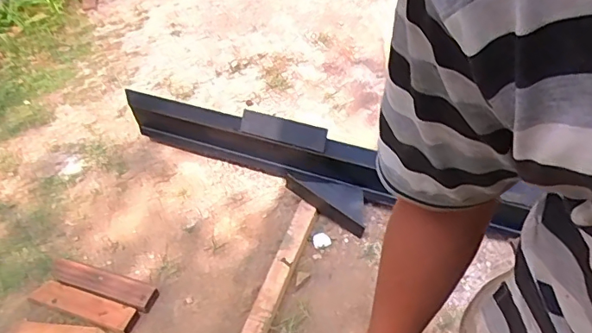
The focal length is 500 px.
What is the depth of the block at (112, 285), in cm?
148.8
